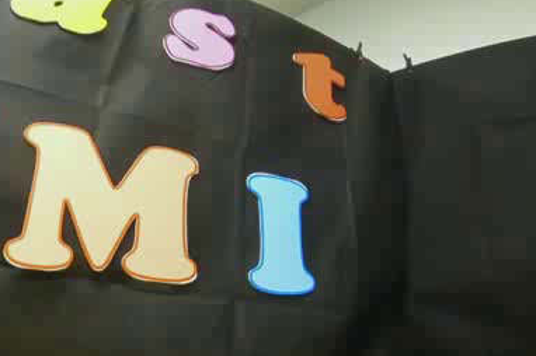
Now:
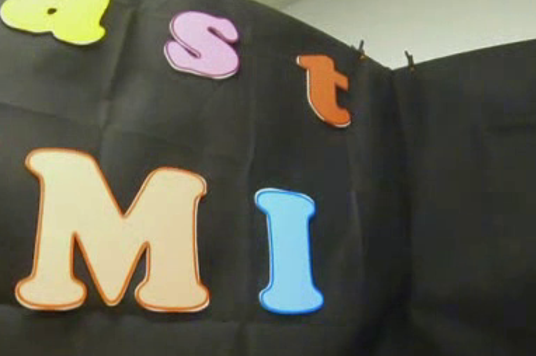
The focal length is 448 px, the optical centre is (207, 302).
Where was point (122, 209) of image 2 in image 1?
[114, 181]
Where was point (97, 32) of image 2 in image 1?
[99, 24]
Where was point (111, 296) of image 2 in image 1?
[98, 262]
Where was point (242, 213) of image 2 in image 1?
[233, 195]
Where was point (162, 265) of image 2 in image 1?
[150, 236]
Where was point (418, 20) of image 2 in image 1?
[416, 24]
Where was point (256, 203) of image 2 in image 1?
[248, 186]
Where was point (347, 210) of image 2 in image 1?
[341, 199]
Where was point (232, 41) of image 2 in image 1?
[229, 36]
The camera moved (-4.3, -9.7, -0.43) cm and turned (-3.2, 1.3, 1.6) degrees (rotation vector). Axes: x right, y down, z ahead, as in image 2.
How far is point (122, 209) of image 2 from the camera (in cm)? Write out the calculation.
Match in image 1: (114, 181)
Lens distortion: too large to triangulate
Depth ≈ 74.1 cm
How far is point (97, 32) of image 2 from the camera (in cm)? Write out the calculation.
Match in image 1: (99, 24)
Lens distortion: too large to triangulate
Depth ≈ 72.7 cm
